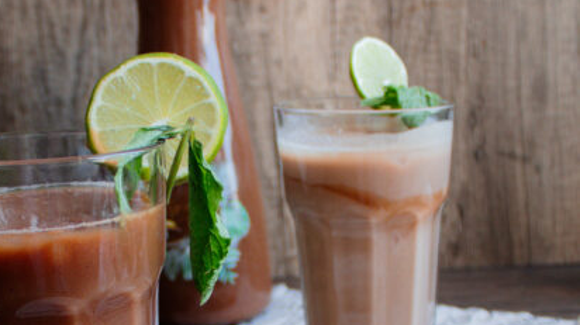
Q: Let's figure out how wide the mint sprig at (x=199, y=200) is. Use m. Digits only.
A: 0.035
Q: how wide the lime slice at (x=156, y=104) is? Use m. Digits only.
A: 0.050
